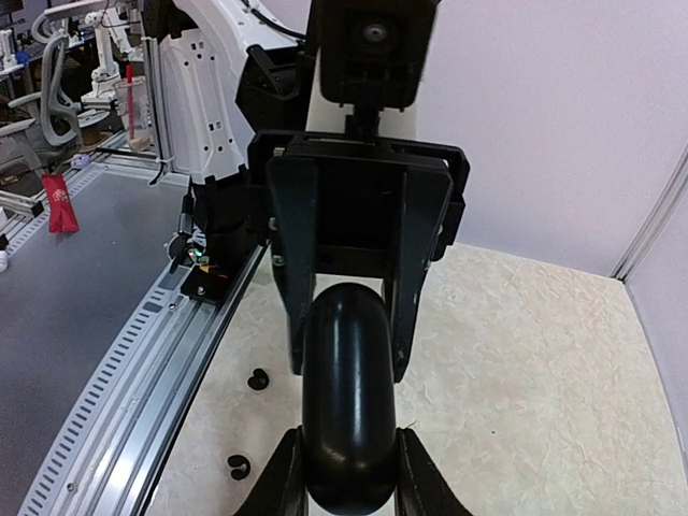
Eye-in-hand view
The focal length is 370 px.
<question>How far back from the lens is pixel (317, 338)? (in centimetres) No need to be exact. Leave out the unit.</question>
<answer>9</answer>
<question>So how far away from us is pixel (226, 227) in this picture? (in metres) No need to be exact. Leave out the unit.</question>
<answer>0.47</answer>
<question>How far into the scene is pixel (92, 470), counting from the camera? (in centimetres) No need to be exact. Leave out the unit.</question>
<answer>28</answer>
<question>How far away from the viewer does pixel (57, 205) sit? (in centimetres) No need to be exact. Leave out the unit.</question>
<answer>56</answer>
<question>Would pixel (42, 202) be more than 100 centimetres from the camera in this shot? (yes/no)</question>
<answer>no</answer>
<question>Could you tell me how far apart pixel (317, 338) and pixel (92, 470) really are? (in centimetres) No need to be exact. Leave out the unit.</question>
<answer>39</answer>
